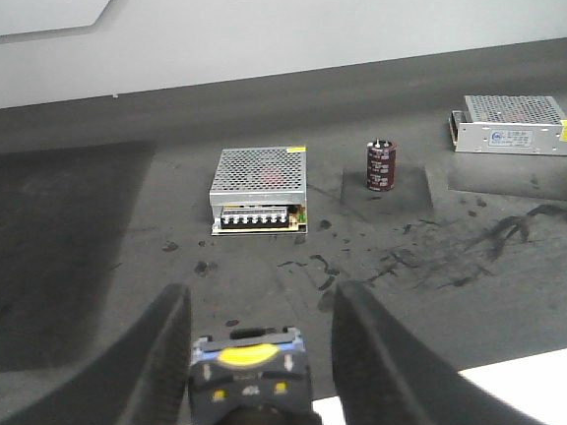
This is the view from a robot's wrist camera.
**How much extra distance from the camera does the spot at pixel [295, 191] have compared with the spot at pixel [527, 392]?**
Roughly 179 millimeters.

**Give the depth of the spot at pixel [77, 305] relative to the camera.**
Its depth is about 412 millimeters.

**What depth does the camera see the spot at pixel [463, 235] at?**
Its depth is about 468 millimeters.

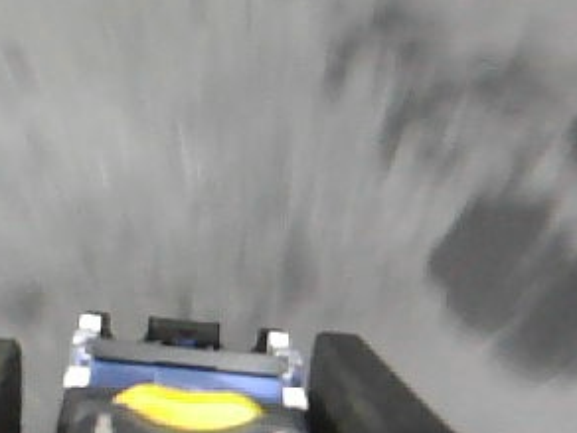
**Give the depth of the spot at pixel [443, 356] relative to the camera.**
Its depth is about 275 millimeters.

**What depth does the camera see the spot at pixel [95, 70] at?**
Its depth is about 306 millimeters.

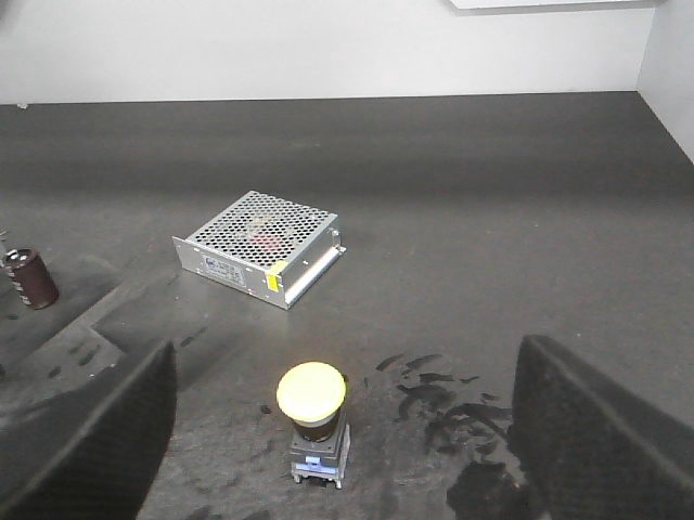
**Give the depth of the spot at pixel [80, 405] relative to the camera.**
Its depth is about 87 millimeters.

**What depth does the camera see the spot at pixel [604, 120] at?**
Its depth is about 706 millimeters.

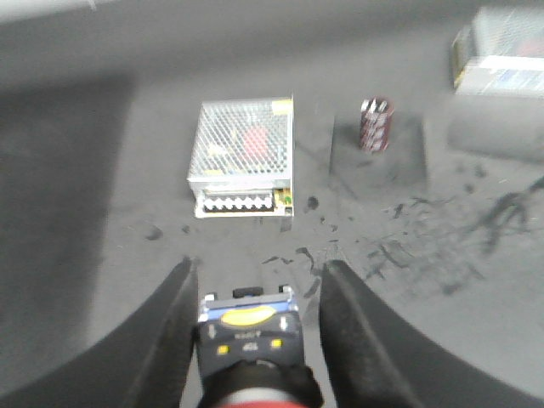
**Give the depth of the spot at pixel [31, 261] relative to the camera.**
Its depth is about 401 millimeters.

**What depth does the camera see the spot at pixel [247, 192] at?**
Its depth is about 393 millimeters.

